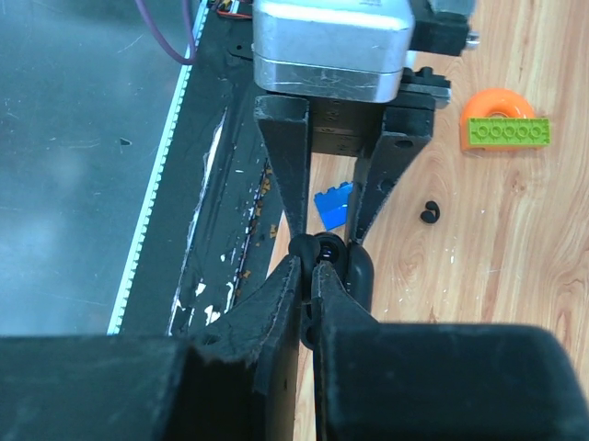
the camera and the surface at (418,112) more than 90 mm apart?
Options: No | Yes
Yes
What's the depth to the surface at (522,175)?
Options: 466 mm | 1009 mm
466 mm
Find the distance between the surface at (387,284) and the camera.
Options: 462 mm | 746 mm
462 mm
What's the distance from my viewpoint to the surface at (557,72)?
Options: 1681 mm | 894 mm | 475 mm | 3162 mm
475 mm
